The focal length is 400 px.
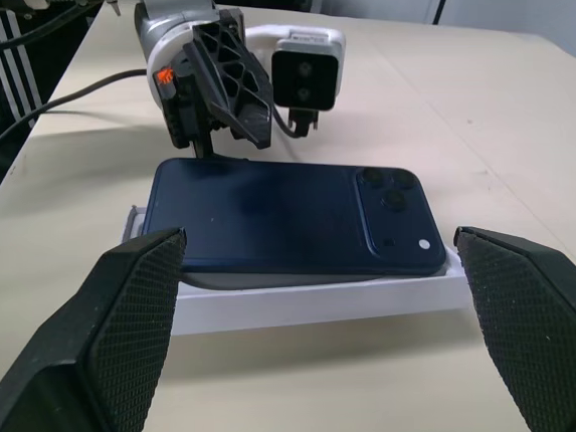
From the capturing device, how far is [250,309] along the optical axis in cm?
17.3

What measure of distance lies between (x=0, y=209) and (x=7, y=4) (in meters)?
0.126

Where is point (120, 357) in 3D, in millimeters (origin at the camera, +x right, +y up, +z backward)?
(-27, -23, -64)

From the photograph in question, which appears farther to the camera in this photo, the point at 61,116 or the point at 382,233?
the point at 61,116

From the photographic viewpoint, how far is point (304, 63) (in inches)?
8.90

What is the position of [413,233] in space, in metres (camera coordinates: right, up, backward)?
(0.064, -0.009, -0.201)

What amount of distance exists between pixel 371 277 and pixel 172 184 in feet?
0.360

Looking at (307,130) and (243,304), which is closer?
(243,304)

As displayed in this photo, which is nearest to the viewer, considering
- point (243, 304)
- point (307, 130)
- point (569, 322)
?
point (569, 322)

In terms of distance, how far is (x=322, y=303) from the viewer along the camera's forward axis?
182 millimetres

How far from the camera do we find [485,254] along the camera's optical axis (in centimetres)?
8.8

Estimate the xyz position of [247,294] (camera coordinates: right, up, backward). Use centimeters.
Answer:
(-1.7, -3.3, -16.8)

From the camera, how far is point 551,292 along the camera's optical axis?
0.066 meters

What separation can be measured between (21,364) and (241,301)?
11.5cm

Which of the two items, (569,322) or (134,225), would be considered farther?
(134,225)

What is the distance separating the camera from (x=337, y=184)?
22.0 cm

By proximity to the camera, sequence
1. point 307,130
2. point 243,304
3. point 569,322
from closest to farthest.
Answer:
point 569,322, point 243,304, point 307,130

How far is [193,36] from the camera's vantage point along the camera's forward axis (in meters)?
0.186

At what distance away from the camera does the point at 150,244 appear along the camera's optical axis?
0.081 metres

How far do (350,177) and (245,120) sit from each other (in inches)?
2.78

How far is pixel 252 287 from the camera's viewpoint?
7.10 inches

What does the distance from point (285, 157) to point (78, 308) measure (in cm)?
27.2

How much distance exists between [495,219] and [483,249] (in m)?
0.244
